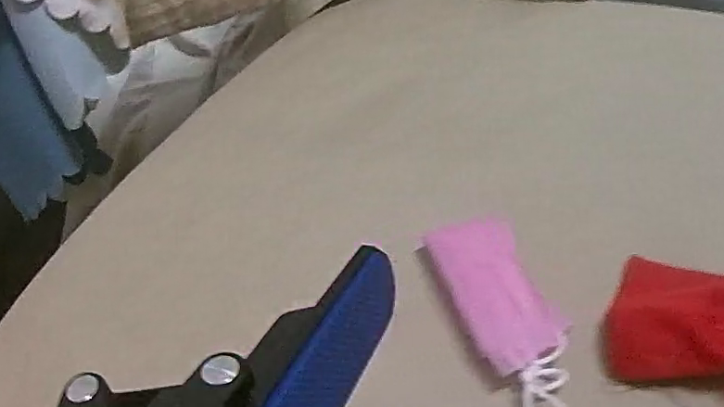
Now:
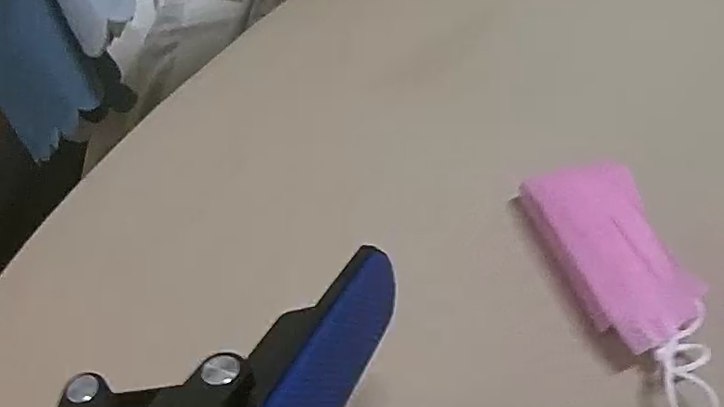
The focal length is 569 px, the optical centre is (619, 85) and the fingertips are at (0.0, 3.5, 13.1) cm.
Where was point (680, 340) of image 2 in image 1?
[542, 365]
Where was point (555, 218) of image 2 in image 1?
[445, 265]
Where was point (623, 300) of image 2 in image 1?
[494, 333]
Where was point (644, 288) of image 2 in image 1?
[511, 323]
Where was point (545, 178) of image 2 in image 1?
[442, 230]
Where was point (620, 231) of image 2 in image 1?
[494, 275]
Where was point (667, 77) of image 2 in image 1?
[562, 135]
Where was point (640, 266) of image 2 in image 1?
[509, 305]
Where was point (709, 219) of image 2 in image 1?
[587, 261]
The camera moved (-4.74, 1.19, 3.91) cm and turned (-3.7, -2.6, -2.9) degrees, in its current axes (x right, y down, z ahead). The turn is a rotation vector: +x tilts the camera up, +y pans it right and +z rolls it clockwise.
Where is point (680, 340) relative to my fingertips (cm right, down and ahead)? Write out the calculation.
Match in image 1: (542, 365)
Lens distortion: too large to triangulate
Depth ≈ 18.3 cm
Right of the camera ≈ 2.1 cm
Down from the camera ≈ 8.9 cm
Offset = (right, down, depth) − fingertips = (2.1, 8.9, 18.3) − (0.0, 3.5, 13.1) = (2.1, 5.4, 5.2) cm
Between the fingers? no
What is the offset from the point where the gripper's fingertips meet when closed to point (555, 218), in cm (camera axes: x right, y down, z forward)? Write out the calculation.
Match in image 1: (445, 265)
Lens distortion: too large to triangulate
Depth ≈ 21.5 cm
Right of the camera = (x − centre x) × depth / focal length = (555 − 619) × 21.5 / 569 = -2.4 cm
Down from the camera = (y − centre y) × depth / focal length = (218 − 85) × 21.5 / 569 = 5.0 cm
Offset = (right, down, depth) − fingertips = (-2.4, 5.0, 21.5) − (0.0, 3.5, 13.1) = (-2.4, 1.5, 8.4) cm
Between the fingers? no
